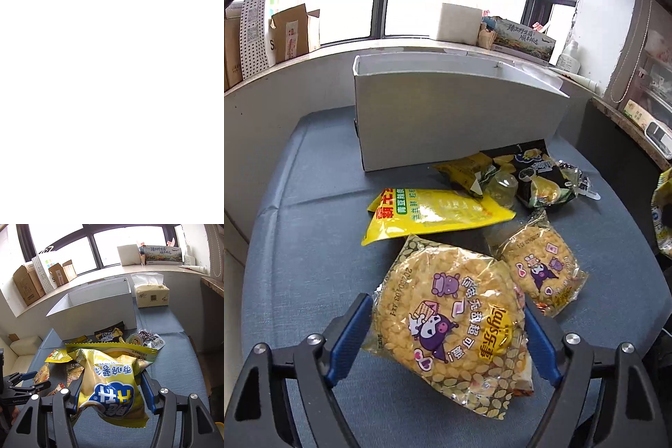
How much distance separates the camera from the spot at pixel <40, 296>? 736 millimetres.
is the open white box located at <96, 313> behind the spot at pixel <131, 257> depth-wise No.
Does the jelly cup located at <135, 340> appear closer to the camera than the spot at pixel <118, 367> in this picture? No.
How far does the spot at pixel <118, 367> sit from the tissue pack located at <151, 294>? 365 millimetres.
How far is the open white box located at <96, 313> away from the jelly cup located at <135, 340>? 134 millimetres.
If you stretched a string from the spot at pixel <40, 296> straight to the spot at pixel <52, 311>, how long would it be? 618 millimetres.
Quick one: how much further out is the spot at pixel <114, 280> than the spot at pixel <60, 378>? 154 millimetres.
